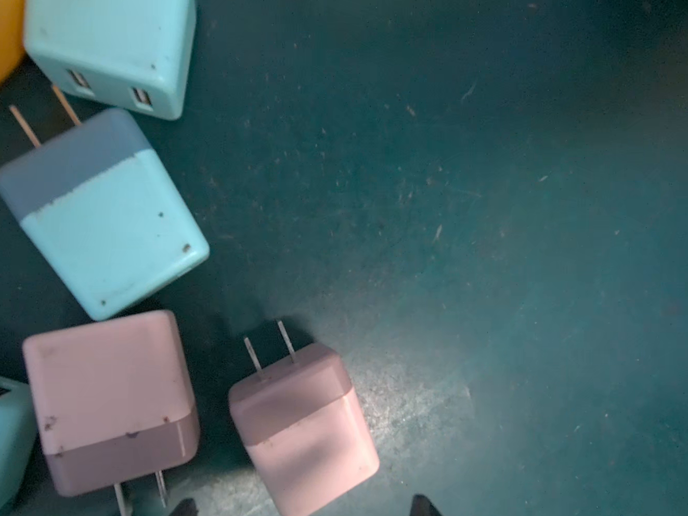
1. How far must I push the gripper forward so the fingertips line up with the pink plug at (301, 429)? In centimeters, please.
2.1 centimeters from the fingertips.
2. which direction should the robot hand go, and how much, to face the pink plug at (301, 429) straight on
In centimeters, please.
0.1 centimeters left and 0.2 centimeters up to line up with the pink plug at (301, 429).
